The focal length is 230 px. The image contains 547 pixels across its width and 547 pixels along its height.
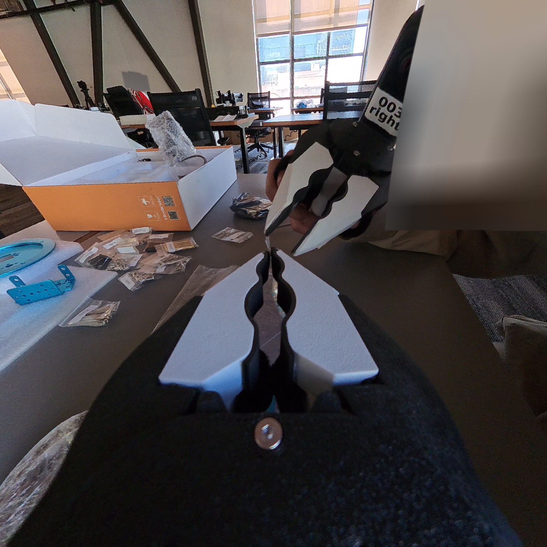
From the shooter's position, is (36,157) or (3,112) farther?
(3,112)

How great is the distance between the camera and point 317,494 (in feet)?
0.136

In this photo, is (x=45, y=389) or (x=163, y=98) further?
(x=163, y=98)

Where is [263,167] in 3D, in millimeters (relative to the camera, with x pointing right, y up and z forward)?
(-171, 1741, 3785)

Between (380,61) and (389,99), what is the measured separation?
6.320 metres

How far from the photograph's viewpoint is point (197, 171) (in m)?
0.430

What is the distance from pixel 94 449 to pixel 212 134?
2429 millimetres

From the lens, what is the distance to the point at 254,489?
0.042 meters

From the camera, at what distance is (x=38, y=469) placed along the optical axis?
5.65 inches

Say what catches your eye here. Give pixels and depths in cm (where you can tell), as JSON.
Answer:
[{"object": "small clear plastic bag", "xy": [267, 243]}, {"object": "clear plastic sheet", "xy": [201, 283]}, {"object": "black crumpled bag", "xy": [248, 204], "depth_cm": 44.4}, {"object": "dark table", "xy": [384, 310], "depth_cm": 24.7}]

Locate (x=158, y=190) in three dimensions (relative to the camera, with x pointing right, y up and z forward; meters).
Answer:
(-0.185, 0.133, 0.370)

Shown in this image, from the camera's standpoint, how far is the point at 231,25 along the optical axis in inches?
187.16

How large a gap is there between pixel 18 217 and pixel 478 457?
3.857m

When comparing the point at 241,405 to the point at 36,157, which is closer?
the point at 241,405

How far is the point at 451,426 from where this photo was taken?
5.5cm

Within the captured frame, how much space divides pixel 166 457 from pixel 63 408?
211mm

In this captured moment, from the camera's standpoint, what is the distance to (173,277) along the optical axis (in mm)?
310

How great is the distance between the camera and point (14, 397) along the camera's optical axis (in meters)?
0.191
